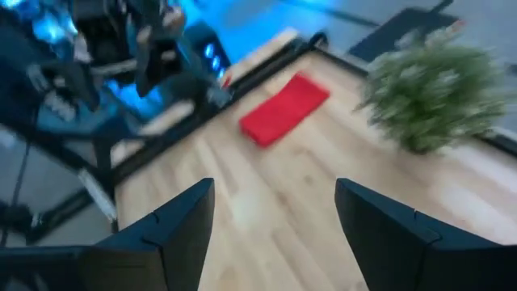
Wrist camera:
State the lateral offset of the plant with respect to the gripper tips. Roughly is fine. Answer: Right: 230 millimeters
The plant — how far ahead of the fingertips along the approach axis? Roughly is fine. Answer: Approximately 256 millimeters
